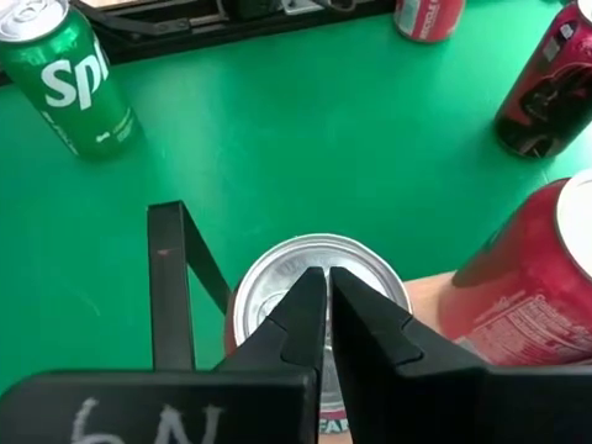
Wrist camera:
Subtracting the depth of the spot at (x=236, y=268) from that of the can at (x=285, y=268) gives -172 mm.
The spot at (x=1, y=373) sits 270 mm from the camera.
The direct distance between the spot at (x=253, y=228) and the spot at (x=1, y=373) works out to 199 mm.
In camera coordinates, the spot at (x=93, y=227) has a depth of 321 mm.
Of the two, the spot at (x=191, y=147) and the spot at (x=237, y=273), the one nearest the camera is the spot at (x=237, y=273).
